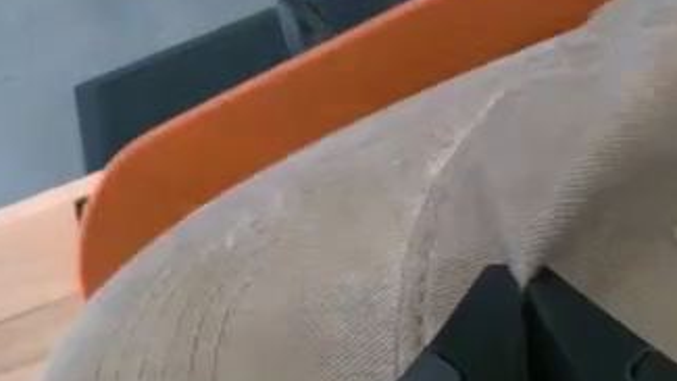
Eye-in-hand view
What's the distance from my viewpoint to the spot at pixel 30,21? Answer in cm.

160.8 centimetres

What distance is the spot at pixel 15,150 from the camera at? Answer in cm.

155.9 centimetres

How far does the spot at pixel 667,369 lie from the point of view of this shot? Answer in cm.

6.5 centimetres

hey which is further back, the spot at pixel 617,261 or the spot at pixel 59,34

The spot at pixel 59,34

